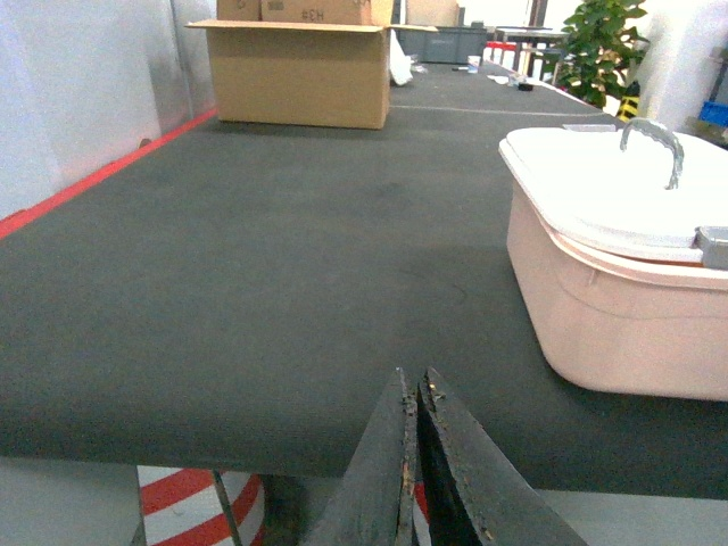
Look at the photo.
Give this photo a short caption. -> Dark work surface with bin and boxes
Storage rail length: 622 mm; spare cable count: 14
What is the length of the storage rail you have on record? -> 622 mm
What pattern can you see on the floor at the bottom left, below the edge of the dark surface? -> There are red and white diagonal stripes.
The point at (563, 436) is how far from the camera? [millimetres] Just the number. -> 378
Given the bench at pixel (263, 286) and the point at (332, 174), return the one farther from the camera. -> point at (332, 174)
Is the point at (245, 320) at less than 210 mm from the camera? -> No
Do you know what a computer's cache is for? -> A cache keeps frequently used data close at hand so the computer can get to it faster.
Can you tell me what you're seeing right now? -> I see a long dark work surface with a lidded pinkish-beige bin on the right, cardboard boxes at the back left, a green plant in the background, and the tips of my dark gripper at the bottom.
